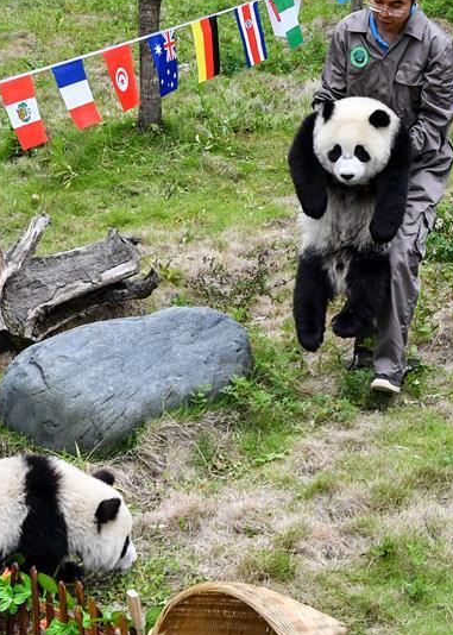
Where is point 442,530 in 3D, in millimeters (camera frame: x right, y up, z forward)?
(826, -814, 4450)

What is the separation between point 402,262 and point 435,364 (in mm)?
855

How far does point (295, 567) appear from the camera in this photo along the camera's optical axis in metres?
4.24

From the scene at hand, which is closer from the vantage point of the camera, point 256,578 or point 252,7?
point 256,578

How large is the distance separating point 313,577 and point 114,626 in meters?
0.84

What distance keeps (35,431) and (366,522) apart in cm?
147

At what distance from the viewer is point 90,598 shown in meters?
3.72

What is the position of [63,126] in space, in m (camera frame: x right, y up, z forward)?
(-1.24, 1.46, 8.90)

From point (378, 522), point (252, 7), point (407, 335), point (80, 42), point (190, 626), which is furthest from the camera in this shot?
point (80, 42)

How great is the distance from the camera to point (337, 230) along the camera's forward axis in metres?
5.17

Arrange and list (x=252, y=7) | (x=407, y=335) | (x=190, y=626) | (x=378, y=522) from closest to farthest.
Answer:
1. (x=190, y=626)
2. (x=378, y=522)
3. (x=407, y=335)
4. (x=252, y=7)

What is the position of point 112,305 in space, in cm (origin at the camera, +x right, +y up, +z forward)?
(-60, 7, 612)

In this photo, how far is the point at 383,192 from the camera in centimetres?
494

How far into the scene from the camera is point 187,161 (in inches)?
330

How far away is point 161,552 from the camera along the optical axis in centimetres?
437

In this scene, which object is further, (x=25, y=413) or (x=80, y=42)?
(x=80, y=42)

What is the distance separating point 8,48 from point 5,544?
7219 millimetres

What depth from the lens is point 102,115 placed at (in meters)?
9.05

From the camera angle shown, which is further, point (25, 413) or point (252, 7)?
point (252, 7)

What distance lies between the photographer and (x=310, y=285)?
17.3ft

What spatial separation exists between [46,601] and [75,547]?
25cm

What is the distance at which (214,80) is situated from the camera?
376 inches

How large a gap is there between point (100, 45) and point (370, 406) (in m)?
6.03
